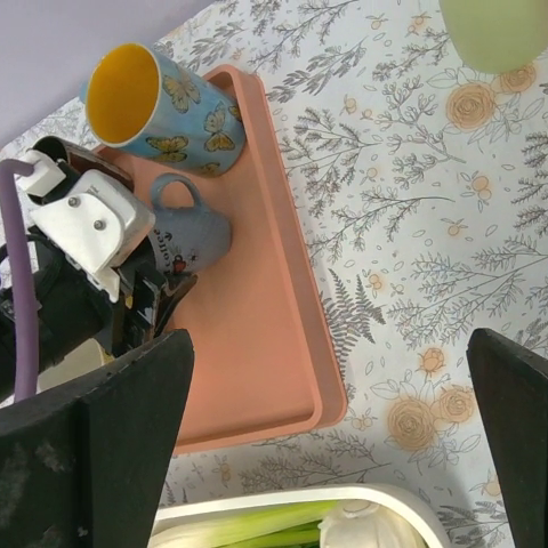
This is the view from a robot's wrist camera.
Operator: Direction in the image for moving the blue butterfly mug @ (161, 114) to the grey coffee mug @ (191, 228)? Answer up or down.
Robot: Down.
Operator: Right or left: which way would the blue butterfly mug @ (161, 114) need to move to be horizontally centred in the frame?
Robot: Right.
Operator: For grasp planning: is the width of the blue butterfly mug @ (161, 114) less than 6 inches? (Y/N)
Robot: Y.
